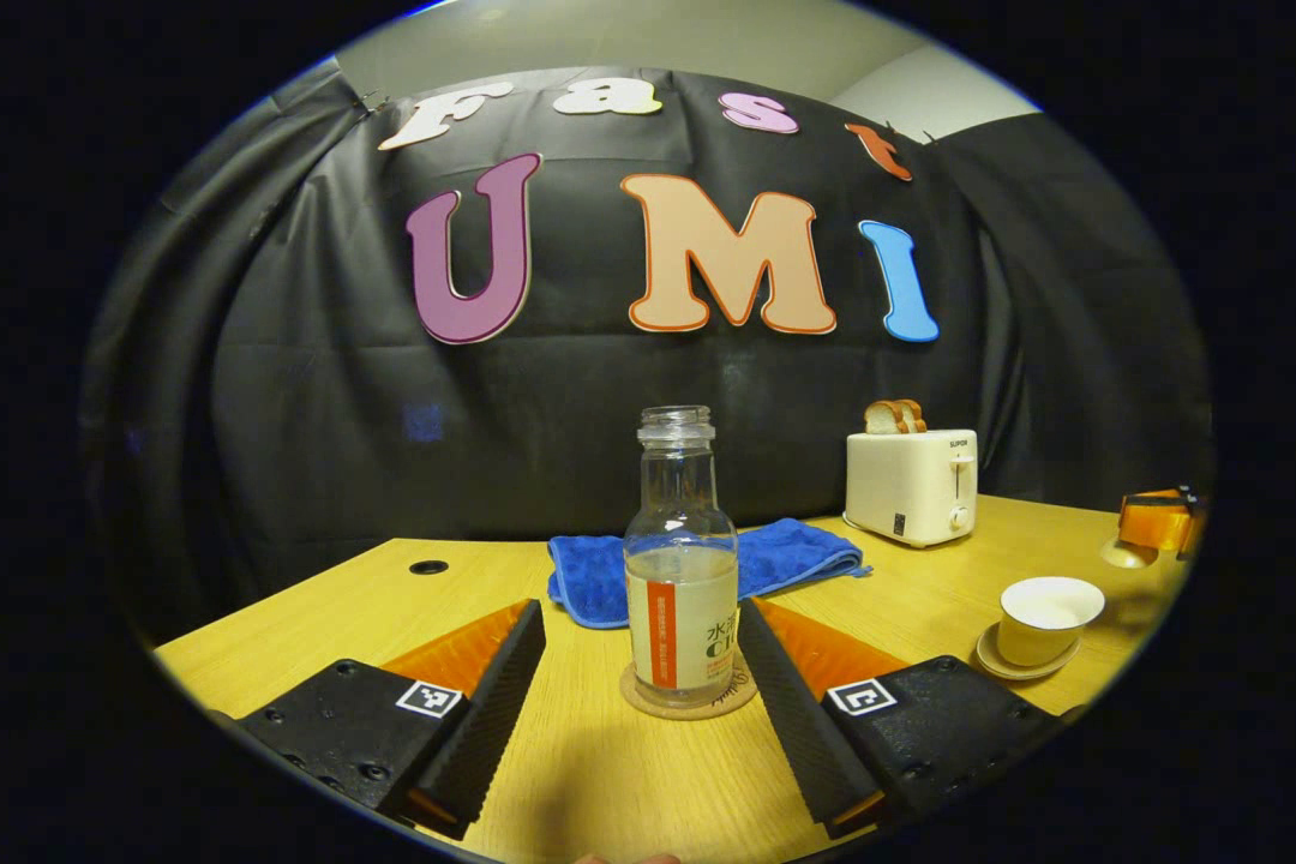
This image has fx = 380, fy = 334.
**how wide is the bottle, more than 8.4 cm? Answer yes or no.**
no

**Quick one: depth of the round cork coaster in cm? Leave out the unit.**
17.2

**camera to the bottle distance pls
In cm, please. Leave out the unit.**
16.0

